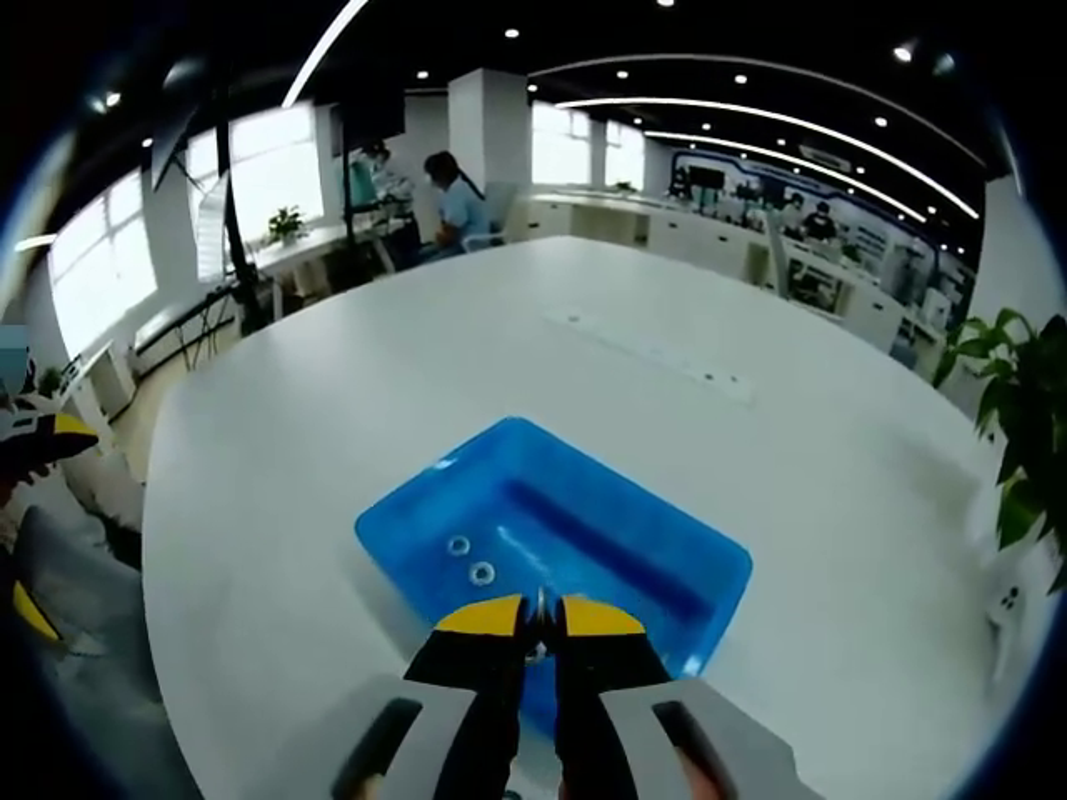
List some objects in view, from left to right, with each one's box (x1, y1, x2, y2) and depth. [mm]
1. green leafy plant: [268, 207, 305, 243]; 2007 mm
2. blue plastic tray: [355, 418, 752, 732]; 230 mm
3. office chair: [462, 182, 518, 253]; 1836 mm
4. white power strip: [545, 308, 754, 407]; 362 mm
5. black computer monitor: [689, 167, 725, 190]; 3549 mm
6. black computer monitor: [760, 177, 785, 208]; 3192 mm

